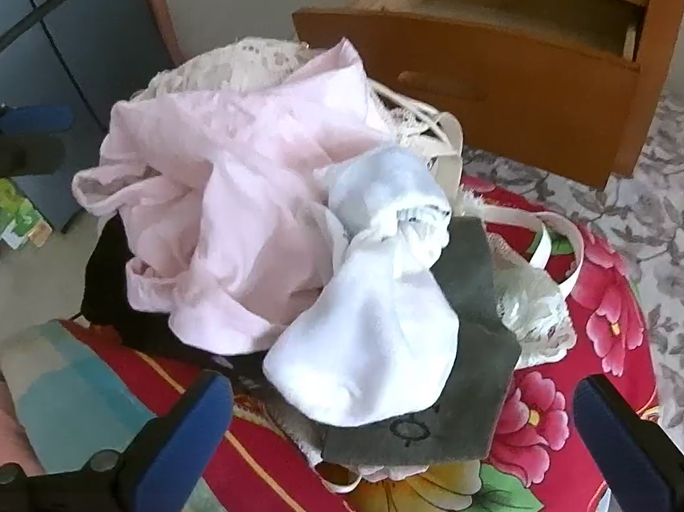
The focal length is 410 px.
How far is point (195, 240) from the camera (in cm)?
16.1
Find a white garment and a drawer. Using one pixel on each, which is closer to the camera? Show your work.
White garment: pixel (371, 354), depth ~ 15.4 cm
Drawer: pixel (544, 99), depth ~ 35.0 cm
Depths: 15.4 < 35.0
Answer: white garment
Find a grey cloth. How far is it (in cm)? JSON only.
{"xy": [456, 429], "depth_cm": 17.9}
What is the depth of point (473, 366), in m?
0.187
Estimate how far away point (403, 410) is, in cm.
17.0
